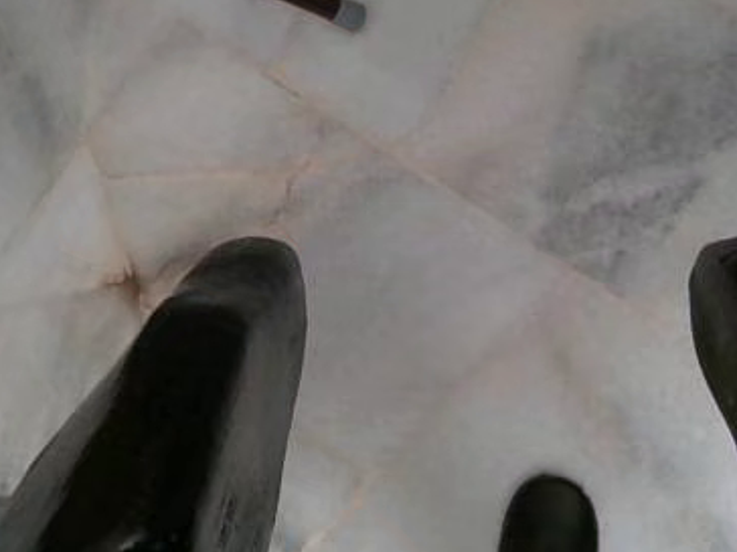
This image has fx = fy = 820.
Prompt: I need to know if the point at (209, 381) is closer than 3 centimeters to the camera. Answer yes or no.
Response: no

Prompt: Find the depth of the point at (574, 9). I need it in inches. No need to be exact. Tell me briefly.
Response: The camera is separated from the point at (574, 9) by 27 inches.

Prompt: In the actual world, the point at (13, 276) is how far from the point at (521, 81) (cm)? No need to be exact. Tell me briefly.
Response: The distance from the point at (13, 276) to the point at (521, 81) is 49 centimeters.

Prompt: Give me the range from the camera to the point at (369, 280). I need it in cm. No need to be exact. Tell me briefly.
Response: The point at (369, 280) appears at a camera distance of 68 centimeters.

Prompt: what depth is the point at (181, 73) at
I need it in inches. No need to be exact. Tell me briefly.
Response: The point at (181, 73) appears at a camera distance of 29 inches.

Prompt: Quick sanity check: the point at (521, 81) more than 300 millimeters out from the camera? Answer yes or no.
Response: yes

